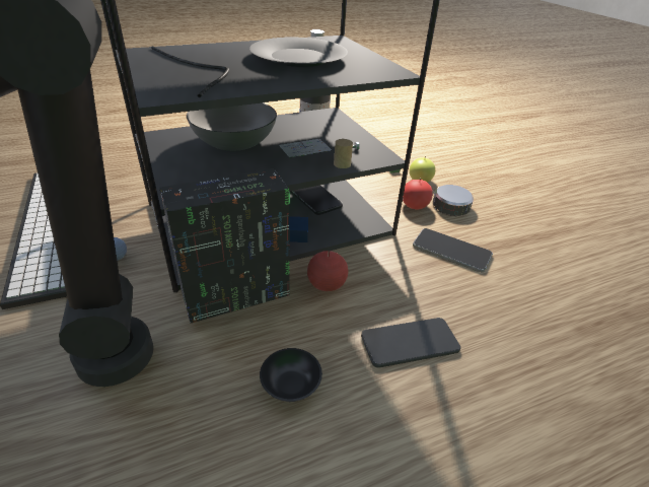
(1) What distance separates the bowl at (x=290, y=374) from the camera? A rough figure will do.
Solution: about 610 millimetres
(2) What distance separates the box at (x=229, y=240) from the camera? A rough figure will do.
Solution: about 618 millimetres
(3) What distance separates the point at (x=433, y=172) from the camera? A rough figure will do.
Solution: about 1033 millimetres
(4) What distance separates the point at (x=445, y=284) from the camera? A rough figure will do.
Solution: about 779 millimetres
(5) What distance separates the point at (x=325, y=190) from the camera? A rough figure will do.
Solution: about 978 millimetres
